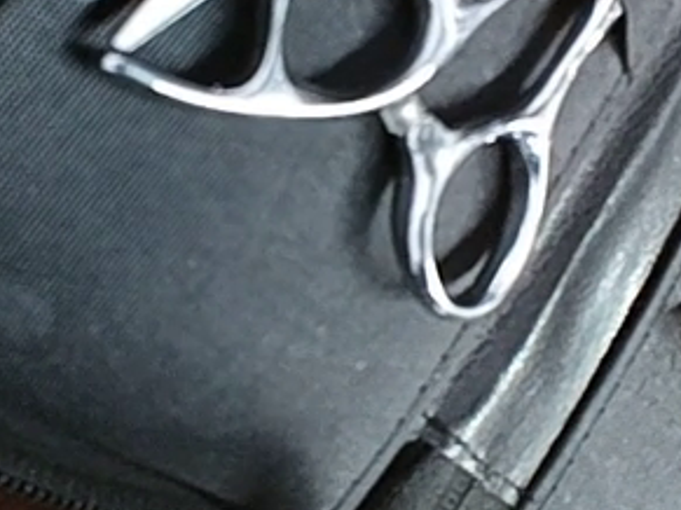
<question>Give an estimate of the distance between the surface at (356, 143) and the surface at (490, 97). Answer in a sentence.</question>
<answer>As the crow flies, the surface at (356, 143) to the surface at (490, 97) is 2.2 cm.</answer>
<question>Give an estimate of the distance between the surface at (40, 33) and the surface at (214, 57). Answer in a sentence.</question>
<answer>As the crow flies, the surface at (40, 33) to the surface at (214, 57) is 1.9 cm.</answer>
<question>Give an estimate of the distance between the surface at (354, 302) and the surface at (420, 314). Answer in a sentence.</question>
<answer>As the crow flies, the surface at (354, 302) to the surface at (420, 314) is 1.2 cm.</answer>
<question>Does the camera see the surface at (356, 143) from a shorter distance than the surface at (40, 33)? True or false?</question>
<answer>False</answer>
